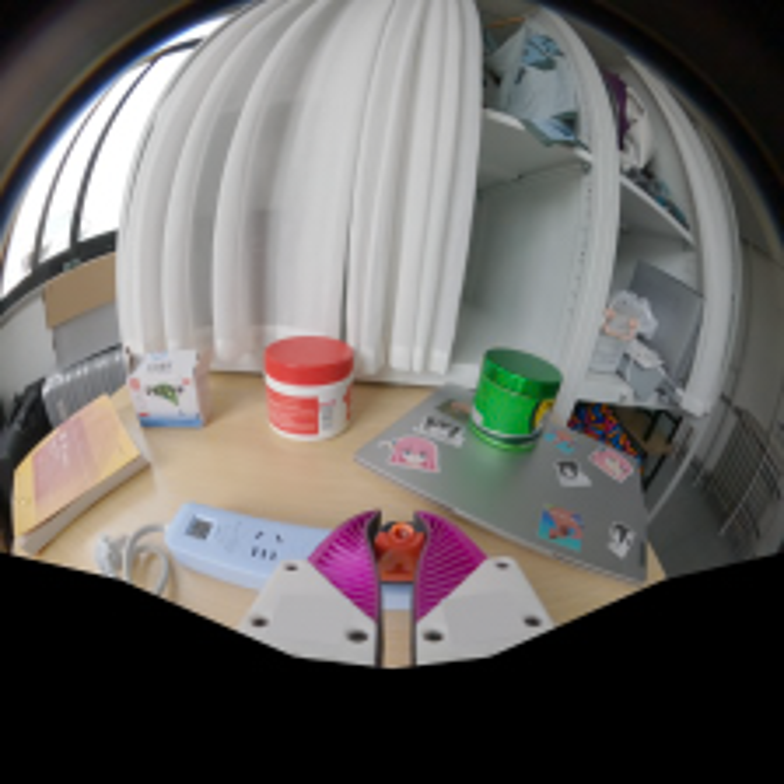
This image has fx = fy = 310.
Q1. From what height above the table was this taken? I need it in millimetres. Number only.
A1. 206

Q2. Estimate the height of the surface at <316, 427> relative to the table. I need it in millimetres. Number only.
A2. 19

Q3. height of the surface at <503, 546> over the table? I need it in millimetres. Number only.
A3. 0

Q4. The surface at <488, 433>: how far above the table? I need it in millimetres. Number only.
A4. 28

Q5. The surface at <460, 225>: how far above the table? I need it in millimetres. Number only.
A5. 236

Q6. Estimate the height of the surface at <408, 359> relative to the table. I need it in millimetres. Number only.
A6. 64

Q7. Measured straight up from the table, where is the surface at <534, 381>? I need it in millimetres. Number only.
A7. 99

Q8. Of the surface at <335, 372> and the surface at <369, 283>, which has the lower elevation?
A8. surface at <335, 372>

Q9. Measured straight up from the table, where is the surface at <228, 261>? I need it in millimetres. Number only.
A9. 179

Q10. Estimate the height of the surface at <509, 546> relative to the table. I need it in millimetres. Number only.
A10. 0

